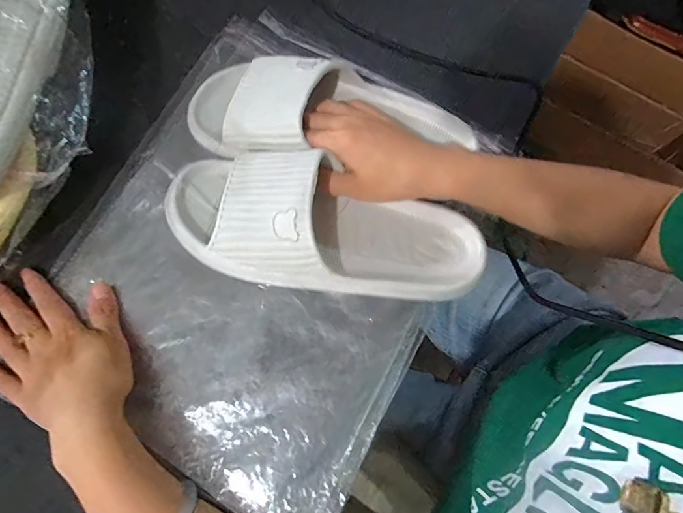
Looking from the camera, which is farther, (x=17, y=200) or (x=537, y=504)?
(x=17, y=200)

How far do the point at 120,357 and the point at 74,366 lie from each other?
30 millimetres

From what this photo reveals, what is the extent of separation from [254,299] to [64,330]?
15.0cm

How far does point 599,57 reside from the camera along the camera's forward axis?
0.986m

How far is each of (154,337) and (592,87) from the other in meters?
1.195

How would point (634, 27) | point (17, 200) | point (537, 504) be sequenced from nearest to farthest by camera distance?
1. point (537, 504)
2. point (17, 200)
3. point (634, 27)

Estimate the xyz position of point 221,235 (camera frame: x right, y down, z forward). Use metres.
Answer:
(-0.090, -0.015, 0.306)

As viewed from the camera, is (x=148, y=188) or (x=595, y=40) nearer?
(x=148, y=188)

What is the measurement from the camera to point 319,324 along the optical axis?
344 mm

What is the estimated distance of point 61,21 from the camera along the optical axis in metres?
0.314

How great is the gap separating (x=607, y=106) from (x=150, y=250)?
3.896 ft

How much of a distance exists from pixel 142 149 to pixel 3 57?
0.115 meters

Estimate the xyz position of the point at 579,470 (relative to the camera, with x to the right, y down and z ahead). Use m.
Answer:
(0.148, 0.133, 0.254)

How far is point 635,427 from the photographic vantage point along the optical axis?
232 millimetres

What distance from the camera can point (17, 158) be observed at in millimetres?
295

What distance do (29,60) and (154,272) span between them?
7.09 inches

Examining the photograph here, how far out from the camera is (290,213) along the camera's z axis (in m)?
0.292

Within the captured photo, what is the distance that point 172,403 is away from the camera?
323 millimetres

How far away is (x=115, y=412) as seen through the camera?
278 mm

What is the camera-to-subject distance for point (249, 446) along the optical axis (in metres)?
0.315

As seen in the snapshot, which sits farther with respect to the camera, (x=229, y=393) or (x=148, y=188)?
(x=148, y=188)

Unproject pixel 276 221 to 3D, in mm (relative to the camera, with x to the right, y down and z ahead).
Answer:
(-47, -25, 294)

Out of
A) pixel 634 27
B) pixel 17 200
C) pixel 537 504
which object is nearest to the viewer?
pixel 537 504
